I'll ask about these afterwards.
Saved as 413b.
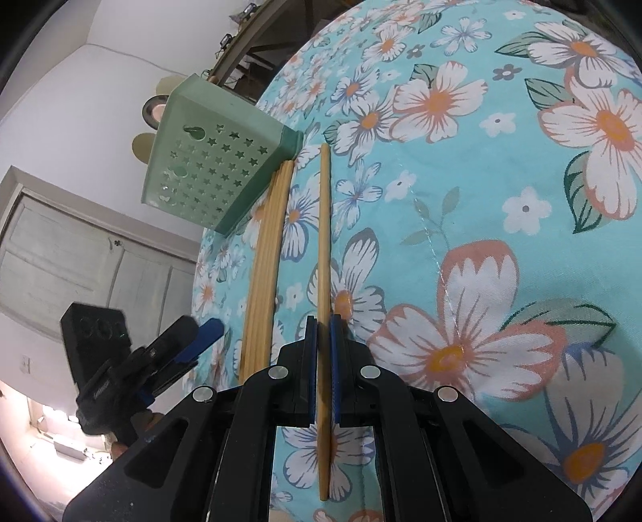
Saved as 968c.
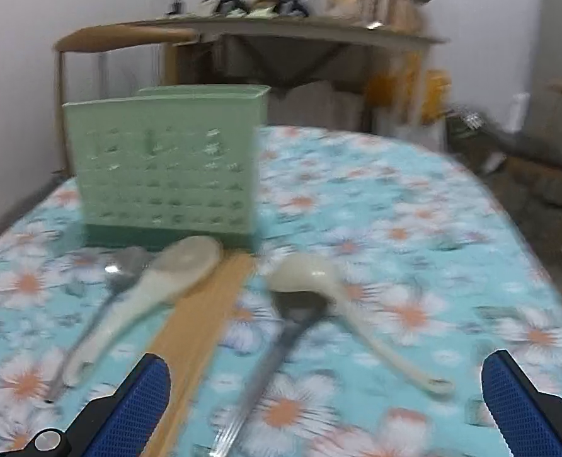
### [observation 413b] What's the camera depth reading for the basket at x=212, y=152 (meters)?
0.207

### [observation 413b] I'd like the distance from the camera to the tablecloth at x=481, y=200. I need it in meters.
0.074

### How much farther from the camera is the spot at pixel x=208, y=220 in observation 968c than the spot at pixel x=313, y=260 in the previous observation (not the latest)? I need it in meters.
0.190

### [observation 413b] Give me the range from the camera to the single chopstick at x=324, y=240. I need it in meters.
0.138

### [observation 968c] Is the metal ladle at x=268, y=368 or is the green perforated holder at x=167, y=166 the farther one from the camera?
green perforated holder

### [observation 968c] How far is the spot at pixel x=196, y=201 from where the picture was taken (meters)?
0.328

